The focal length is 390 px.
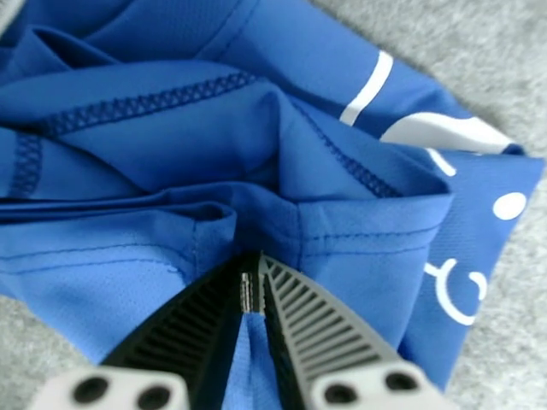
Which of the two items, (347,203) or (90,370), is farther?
(347,203)

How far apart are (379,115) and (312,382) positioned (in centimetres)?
8.8

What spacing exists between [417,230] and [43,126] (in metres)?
0.110

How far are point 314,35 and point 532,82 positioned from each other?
8.0cm

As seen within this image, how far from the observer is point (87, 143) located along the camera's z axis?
0.108 m

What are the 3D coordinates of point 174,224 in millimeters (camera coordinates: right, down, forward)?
(-30, 6, 118)

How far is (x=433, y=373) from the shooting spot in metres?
0.133

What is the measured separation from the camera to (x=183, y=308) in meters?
0.098

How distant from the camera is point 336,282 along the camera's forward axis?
0.123 meters

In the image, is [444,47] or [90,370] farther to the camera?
[444,47]

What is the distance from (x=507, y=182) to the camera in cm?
12.2

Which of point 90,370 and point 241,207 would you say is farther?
point 241,207

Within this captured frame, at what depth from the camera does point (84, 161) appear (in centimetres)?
11.0

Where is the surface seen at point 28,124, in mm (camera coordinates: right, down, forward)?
(-66, -22, 105)

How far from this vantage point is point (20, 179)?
103mm

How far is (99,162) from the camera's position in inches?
4.42

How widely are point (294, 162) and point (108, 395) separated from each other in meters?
0.075

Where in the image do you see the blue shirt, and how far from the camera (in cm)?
[154, 154], 11.2 cm
